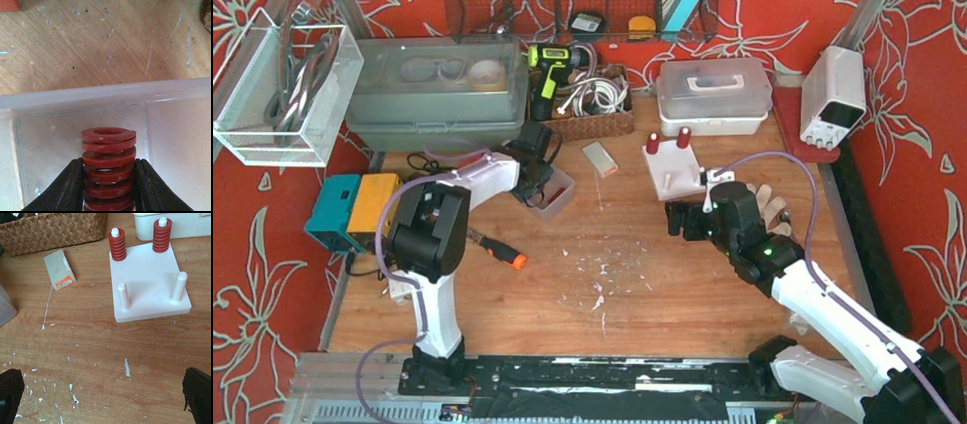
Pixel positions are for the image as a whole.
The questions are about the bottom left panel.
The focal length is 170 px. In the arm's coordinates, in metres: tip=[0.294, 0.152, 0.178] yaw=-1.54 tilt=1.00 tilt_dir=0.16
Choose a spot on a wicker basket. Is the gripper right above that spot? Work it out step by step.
Wicker basket: at (45, 231)
Spot straight below the gripper: (128, 398)
Offset right in the picture: about -0.151 m
Offset up in the picture: about 0.326 m
Picture right, in the arm's axes = (cos(yaw), sin(yaw)) = (cos(-1.54), sin(-1.54)) = (0.031, -1.000)
Picture up, in the arm's axes = (-sin(yaw), cos(yaw)) = (1.000, 0.031)
Move = offset right * picture right + offset up * picture up = -0.151 * (0.031, -1.000) + 0.326 * (1.000, 0.031) = (0.321, 0.161) m
Goal = tip + move = (0.294, 0.152) + (0.321, 0.161) = (0.615, 0.313) m
Length of the move = sqrt(0.321^2 + 0.161^2) = 0.359 m
Lined up (within 0.02 m)? 0.359 >= 0.02, so no
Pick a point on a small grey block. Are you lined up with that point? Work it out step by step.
Small grey block: at (59, 270)
Spot straight below the gripper: (128, 398)
Offset right in the picture: about -0.125 m
Offset up in the picture: about 0.244 m
Picture right, in the arm's axes = (cos(yaw), sin(yaw)) = (cos(-1.54), sin(-1.54)) = (0.031, -1.000)
Picture up, in the arm's axes = (-sin(yaw), cos(yaw)) = (1.000, 0.031)
Move = offset right * picture right + offset up * picture up = -0.125 * (0.031, -1.000) + 0.244 * (1.000, 0.031) = (0.240, 0.133) m
Goal = tip + move = (0.294, 0.152) + (0.240, 0.133) = (0.534, 0.285) m
Length of the move = sqrt(0.240^2 + 0.133^2) = 0.274 m
Lined up (within 0.02 m)? 0.274 >= 0.02, so no
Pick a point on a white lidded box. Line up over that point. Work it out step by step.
White lidded box: at (191, 224)
Spot straight below the gripper: (128, 398)
Offset right in the picture: about 0.140 m
Offset up in the picture: about 0.286 m
Picture right, in the arm's axes = (cos(yaw), sin(yaw)) = (cos(-1.54), sin(-1.54)) = (0.031, -1.000)
Picture up, in the arm's axes = (-sin(yaw), cos(yaw)) = (1.000, 0.031)
Move = offset right * picture right + offset up * picture up = 0.140 * (0.031, -1.000) + 0.286 * (1.000, 0.031) = (0.290, -0.131) m
Goal = tip + move = (0.294, 0.152) + (0.290, -0.131) = (0.584, 0.021) m
Length of the move = sqrt(0.290^2 + (-0.131)^2) = 0.318 m
Already lined up (within 0.02 m)? 0.318 >= 0.02, so no
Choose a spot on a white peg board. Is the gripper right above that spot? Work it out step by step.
White peg board: at (149, 283)
Spot straight below the gripper: (128, 398)
Offset right in the picture: about 0.051 m
Offset up in the picture: about 0.181 m
Picture right, in the arm's axes = (cos(yaw), sin(yaw)) = (cos(-1.54), sin(-1.54)) = (0.031, -1.000)
Picture up, in the arm's axes = (-sin(yaw), cos(yaw)) = (1.000, 0.031)
Move = offset right * picture right + offset up * picture up = 0.051 * (0.031, -1.000) + 0.181 * (1.000, 0.031) = (0.183, -0.045) m
Goal = tip + move = (0.294, 0.152) + (0.183, -0.045) = (0.477, 0.107) m
Length of the move = sqrt(0.183^2 + (-0.045)^2) = 0.188 m
Lined up (within 0.02 m)? 0.188 >= 0.02, so no
